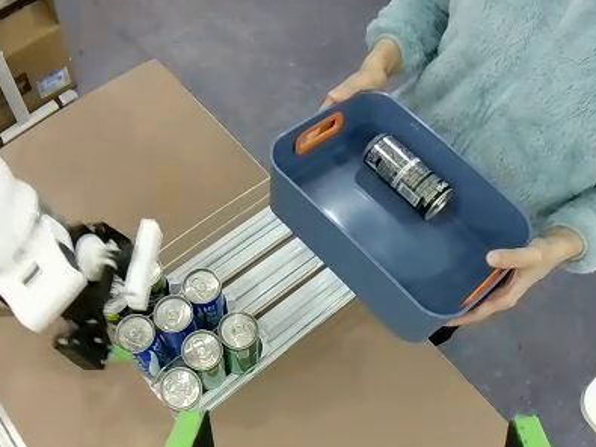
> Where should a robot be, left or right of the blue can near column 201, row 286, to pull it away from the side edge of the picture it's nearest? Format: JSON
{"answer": "right"}
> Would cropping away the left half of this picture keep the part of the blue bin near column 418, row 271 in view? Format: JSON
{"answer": "yes"}
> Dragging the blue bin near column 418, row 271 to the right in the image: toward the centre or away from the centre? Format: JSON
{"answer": "away from the centre"}
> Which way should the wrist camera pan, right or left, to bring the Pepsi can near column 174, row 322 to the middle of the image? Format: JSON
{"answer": "left"}
